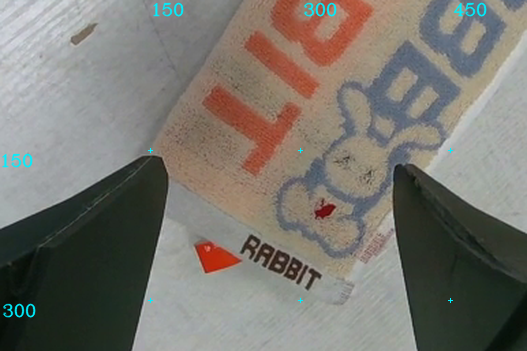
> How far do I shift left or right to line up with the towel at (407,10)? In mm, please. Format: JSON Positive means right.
{"right_mm": 56}
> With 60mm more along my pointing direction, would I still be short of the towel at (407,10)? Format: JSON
{"result": true}
